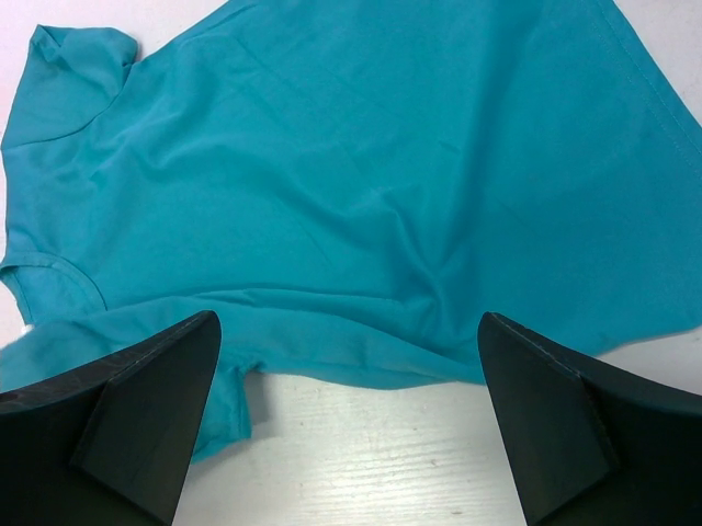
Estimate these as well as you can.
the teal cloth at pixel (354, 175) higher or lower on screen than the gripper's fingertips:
higher
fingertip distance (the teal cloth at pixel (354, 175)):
20.7 cm
